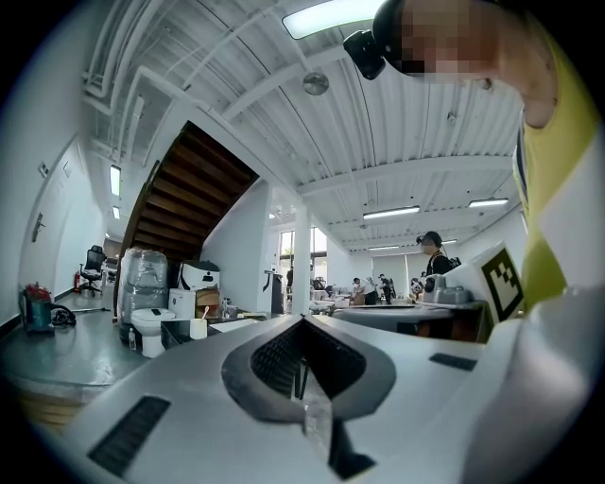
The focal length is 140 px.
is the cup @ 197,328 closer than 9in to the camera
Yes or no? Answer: No
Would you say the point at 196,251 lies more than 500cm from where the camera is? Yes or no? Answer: No
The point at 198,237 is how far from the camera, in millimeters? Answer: 2523mm
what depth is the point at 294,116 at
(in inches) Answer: 52.1in
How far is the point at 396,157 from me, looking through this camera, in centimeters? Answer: 173.2cm
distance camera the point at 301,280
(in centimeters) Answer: 243.1cm
